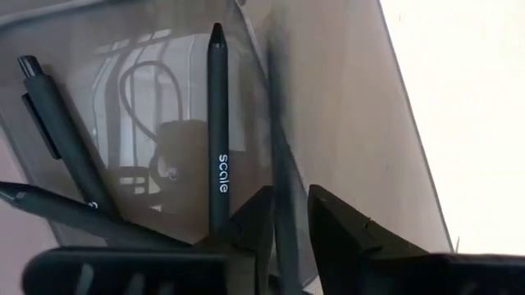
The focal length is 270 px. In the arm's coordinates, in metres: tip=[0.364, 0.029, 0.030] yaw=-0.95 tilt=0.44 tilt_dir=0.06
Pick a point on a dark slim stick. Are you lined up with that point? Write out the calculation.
Dark slim stick: pixel (280, 175)
Spot straight below the gripper: (266, 186)
Offset right in the image ≈ 0.008 m
Offset up in the image ≈ 0.006 m
Image right, in the arm's axes = (cos(yaw), sin(yaw)) = (cos(-0.95), sin(-0.95)) = (0.582, -0.813)
Image up, in the arm's axes = (-sin(yaw), cos(yaw)) = (0.813, 0.582)
Move = offset right · image right + offset up · image up = 0.008 · (0.582, -0.813) + 0.006 · (0.813, 0.582) = (0.010, -0.003) m
New position = tip + move = (0.364, 0.029) + (0.010, -0.003) = (0.374, 0.026) m
Length of the move = √(0.010² + (-0.003)²) = 0.010 m
Lined up (within 0.02 m)? 0.010 < 0.02, so yes
